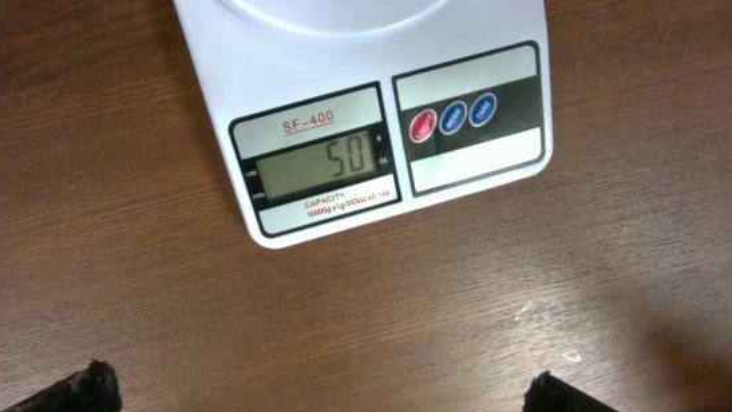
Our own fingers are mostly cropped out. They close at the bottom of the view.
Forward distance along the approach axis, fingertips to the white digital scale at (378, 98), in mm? Roughly 128 mm.
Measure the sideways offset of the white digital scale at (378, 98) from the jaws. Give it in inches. Right by 0.8 in.
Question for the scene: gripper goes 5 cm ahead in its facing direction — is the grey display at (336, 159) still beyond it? Yes.
